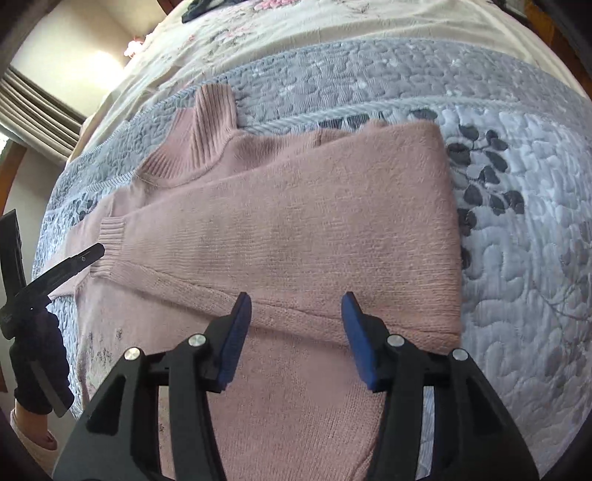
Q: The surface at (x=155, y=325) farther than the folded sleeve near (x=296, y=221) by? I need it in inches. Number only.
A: 1.1
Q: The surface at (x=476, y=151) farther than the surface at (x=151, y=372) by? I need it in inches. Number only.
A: 2.7
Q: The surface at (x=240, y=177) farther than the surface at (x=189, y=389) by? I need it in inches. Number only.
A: 5.8
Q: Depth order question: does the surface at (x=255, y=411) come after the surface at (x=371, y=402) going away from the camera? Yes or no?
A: Yes
